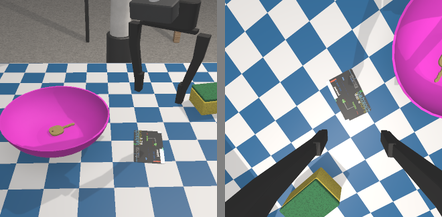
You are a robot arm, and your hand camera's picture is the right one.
What's the camera's distance to pixel (393, 81)?
Answer:
approximately 8.4 inches
The card seen at (348, 95): more than 4 inches from the lens or not? Return a boolean.
Answer:
true
Where along the depth axis is the bowl seen at (438, 36), counting from the camera?
Answer:
approximately 7.4 inches
Relative to the sponge seen at (313, 197), how far back does pixel (235, 178) sit?
Answer:
approximately 2.9 inches
Depth to pixel (280, 122), please.
Answer:
approximately 10.4 inches
Roughly how far is the card seen at (348, 95) from the sponge seen at (313, 197) in the actual scene?
Answer:
approximately 7.6 inches
What's the distance from my viewpoint to pixel (236, 137)?
Answer:
approximately 11.2 inches
Between the bowl seen at (438, 36) and pixel (280, 122), how far is it?
Answer:
approximately 12.8 inches
